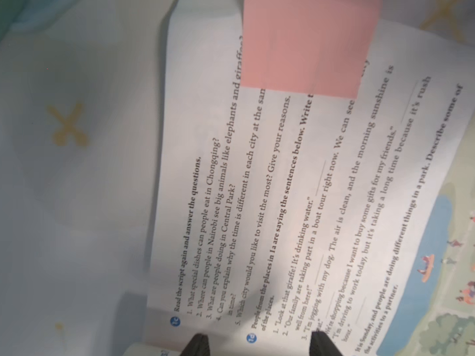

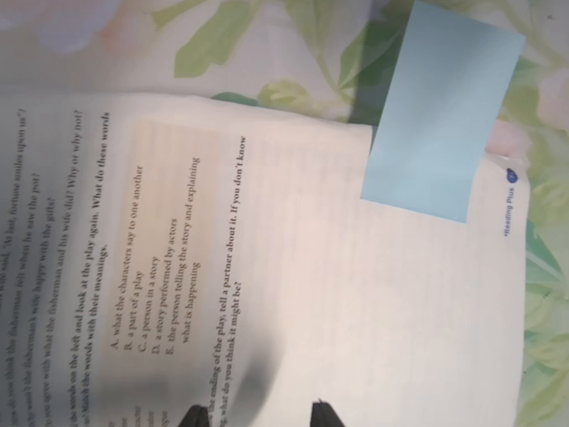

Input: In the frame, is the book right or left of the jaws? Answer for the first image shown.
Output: right
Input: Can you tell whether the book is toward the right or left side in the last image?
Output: left
